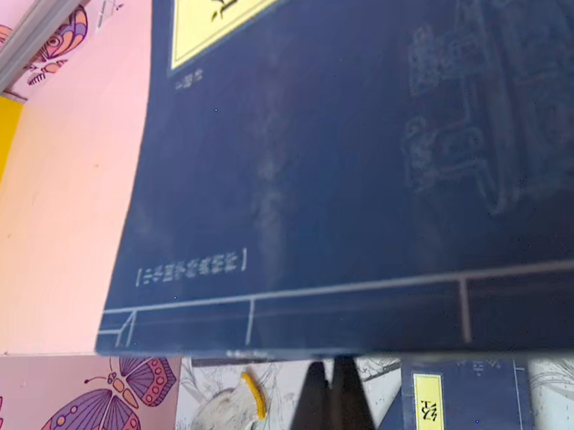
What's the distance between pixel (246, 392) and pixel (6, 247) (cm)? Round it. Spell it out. Forty-six centimetres
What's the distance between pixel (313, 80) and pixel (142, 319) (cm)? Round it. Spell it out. Nine centimetres
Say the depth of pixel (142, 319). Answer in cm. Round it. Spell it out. Fifteen centimetres
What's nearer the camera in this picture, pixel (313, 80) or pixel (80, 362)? Pixel (313, 80)
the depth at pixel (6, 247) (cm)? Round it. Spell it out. Thirty-five centimetres
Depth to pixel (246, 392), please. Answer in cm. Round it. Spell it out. Seventy-three centimetres
